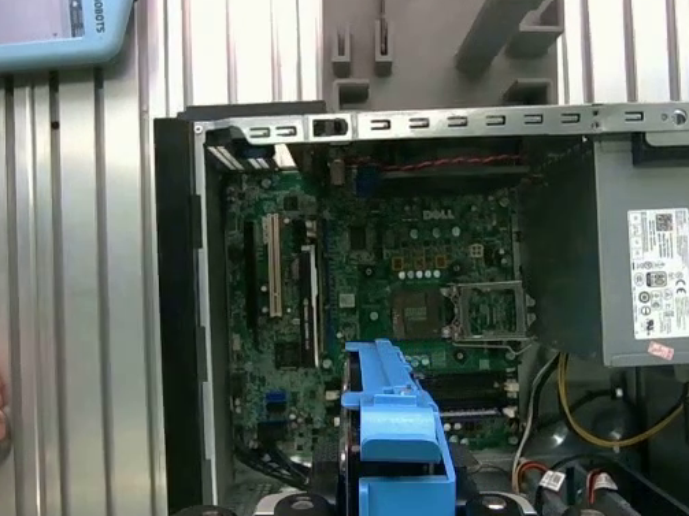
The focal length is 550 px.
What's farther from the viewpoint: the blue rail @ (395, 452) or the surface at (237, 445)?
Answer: the surface at (237, 445)
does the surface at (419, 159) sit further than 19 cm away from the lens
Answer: yes
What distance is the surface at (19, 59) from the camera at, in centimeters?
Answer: around 45.6 cm
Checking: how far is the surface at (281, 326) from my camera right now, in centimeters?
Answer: around 46.1 cm
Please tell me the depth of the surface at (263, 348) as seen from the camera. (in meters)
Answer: around 0.460 m
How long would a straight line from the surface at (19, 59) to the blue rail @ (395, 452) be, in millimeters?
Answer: around 487 mm
